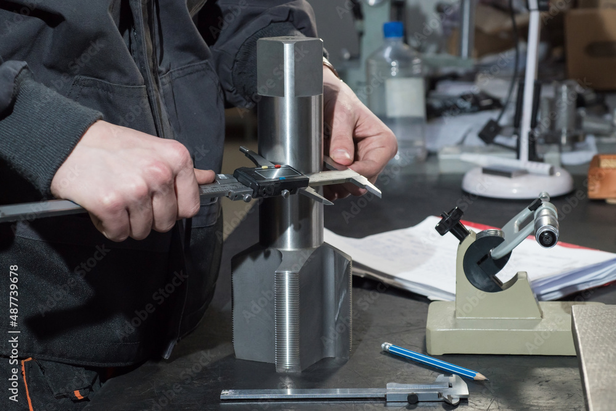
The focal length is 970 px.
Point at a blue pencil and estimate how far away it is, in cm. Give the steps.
Position in the image: (431, 361)
Endpoints: (380, 346), (486, 378)
Apparent span = √((486 − 380)² + (378 − 346)²) = 111 px
Physical span ≈ 10.2 cm
Distance from the camera = focal length × physical span ÷ apparent span = 970 × 10.2 ÷ 111 = 89.1 cm
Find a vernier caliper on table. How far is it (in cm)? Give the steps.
Position in the image: (387, 394)
Endpoints: (220, 396), (466, 390)
Apparent span = √((466 − 220)² + (396 − 390)²) = 246 px
Physical span ≈ 21.4 cm
Distance from the camera = focal length × physical span ÷ apparent span = 970 × 21.4 ÷ 246 = 84.4 cm
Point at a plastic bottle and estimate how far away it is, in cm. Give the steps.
Position in the image: (399, 93)
Endpoints: (385, 23), (411, 162)
Apparent span = √((411 − 385)² + (162 − 23)²) = 141 px
Physical span ≈ 25.9 cm
Distance from the camera = focal length × physical span ÷ apparent span = 970 × 25.9 ÷ 141 = 178.2 cm
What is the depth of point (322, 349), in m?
0.914
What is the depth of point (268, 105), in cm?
87.9
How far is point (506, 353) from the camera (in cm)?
92.2
